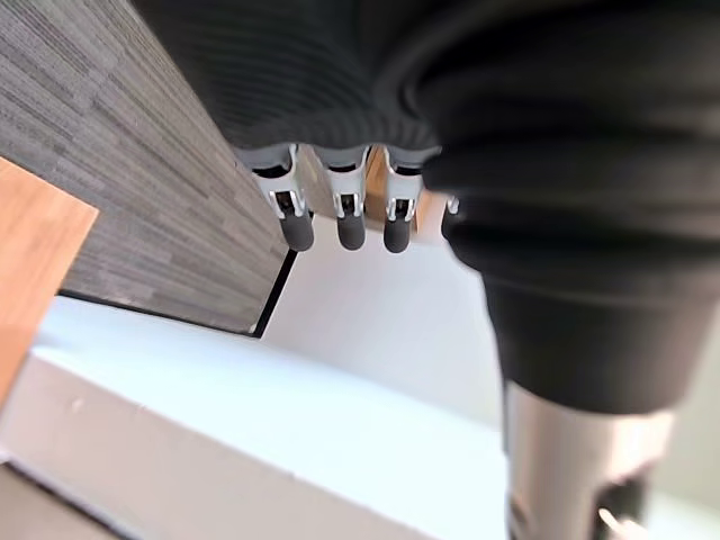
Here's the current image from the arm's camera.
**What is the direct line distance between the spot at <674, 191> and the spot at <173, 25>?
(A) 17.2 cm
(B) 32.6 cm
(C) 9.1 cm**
C

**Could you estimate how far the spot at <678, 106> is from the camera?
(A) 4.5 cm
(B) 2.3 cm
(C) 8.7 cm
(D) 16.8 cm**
A

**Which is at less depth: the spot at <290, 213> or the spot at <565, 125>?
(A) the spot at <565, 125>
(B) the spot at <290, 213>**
A

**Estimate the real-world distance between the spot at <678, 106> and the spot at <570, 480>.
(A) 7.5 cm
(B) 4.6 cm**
A

